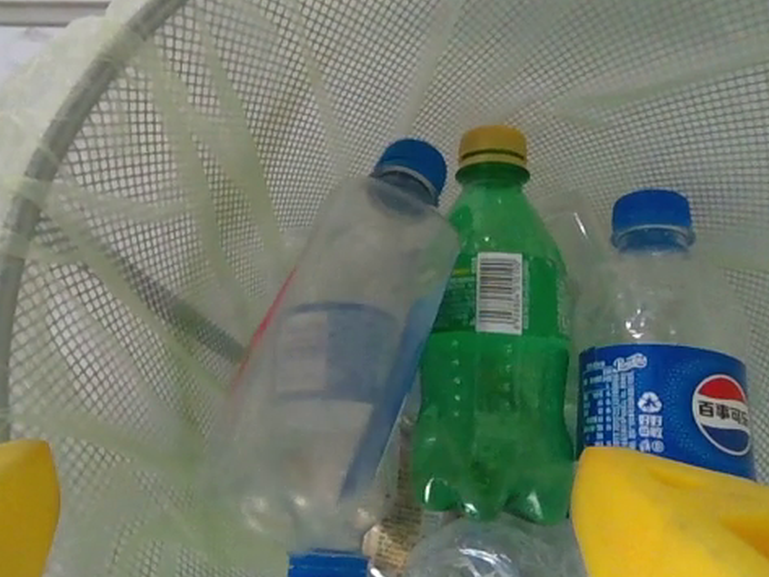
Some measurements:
### Assuming the gripper stays put, which way should the green bottle be moved to align with it? Answer left or right. Answer in JSON.
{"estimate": "left"}

### Comparing the gripper with the blue label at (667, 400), is the gripper the one farther to the right? Answer in JSON.
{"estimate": false}

### In the direction the gripper is pointing, would moving 5.3 inches leave the fingertips short of the blue label? Answer in JSON.
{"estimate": false}

